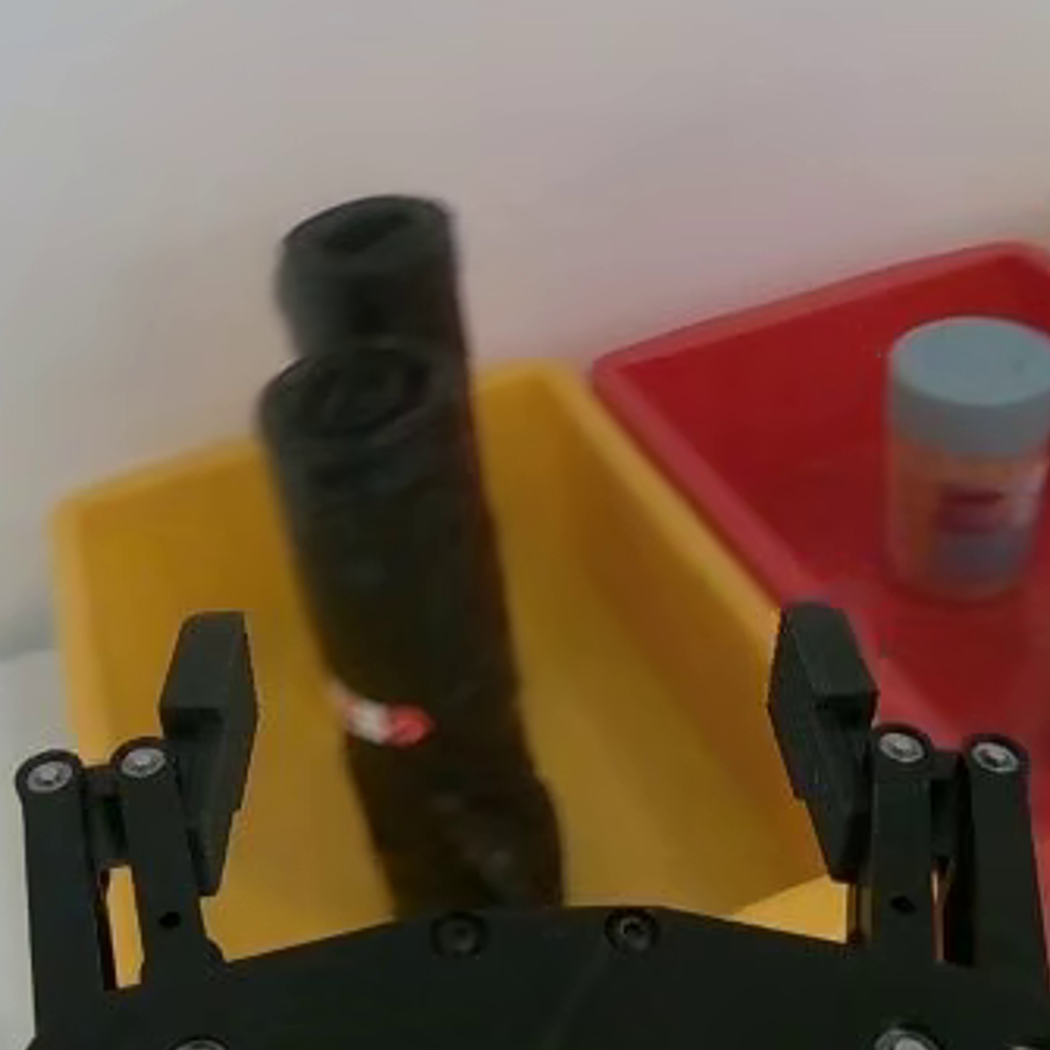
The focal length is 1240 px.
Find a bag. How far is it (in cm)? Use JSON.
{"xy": [412, 647], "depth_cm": 26.1}
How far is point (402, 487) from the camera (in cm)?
23.9
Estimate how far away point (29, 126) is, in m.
0.355
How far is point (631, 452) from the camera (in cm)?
38.7
